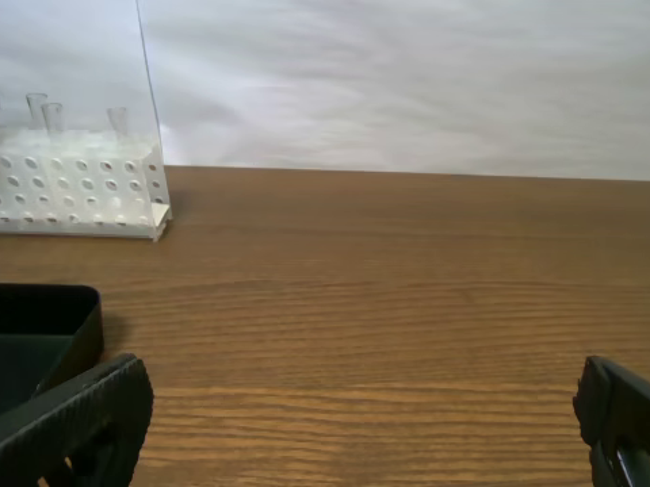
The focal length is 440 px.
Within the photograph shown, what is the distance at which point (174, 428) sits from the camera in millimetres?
284

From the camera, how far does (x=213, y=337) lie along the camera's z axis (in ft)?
1.156

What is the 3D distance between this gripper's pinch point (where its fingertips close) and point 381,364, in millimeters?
241

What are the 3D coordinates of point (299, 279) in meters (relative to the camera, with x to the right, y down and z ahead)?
(-0.022, 0.034, 0.418)

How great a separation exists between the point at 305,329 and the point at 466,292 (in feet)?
0.513

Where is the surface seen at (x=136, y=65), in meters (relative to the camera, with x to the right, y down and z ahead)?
(-0.229, -0.217, 0.561)

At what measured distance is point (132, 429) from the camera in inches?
3.80

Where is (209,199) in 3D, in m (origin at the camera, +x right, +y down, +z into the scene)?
(-0.139, -0.053, 0.554)

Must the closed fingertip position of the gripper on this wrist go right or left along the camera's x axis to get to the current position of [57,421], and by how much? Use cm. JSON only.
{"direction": "left", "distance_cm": 5.3}

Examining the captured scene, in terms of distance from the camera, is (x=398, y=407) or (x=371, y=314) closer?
(x=398, y=407)

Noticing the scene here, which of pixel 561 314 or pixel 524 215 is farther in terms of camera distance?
pixel 524 215

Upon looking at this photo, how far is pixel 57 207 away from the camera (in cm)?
46.1

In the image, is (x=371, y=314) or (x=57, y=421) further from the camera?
(x=371, y=314)

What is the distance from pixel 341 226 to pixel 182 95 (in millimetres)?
273

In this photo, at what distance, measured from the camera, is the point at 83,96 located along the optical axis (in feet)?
1.906

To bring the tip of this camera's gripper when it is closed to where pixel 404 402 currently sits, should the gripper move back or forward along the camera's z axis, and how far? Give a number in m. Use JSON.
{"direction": "forward", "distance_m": 0.201}

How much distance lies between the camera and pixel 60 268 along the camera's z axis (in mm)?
427

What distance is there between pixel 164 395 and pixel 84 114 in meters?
0.440

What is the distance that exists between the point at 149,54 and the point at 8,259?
28.3 cm

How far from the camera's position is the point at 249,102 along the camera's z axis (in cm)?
58.5

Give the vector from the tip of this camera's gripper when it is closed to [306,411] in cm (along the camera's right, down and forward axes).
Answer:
(-2.0, 8.0, 19.5)

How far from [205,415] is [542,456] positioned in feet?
0.707

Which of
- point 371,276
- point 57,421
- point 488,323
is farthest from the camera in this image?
point 371,276

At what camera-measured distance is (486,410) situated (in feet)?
0.965

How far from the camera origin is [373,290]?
1.330 ft

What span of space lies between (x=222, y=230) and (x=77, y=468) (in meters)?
0.416

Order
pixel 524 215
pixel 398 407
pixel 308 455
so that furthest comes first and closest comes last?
1. pixel 524 215
2. pixel 398 407
3. pixel 308 455
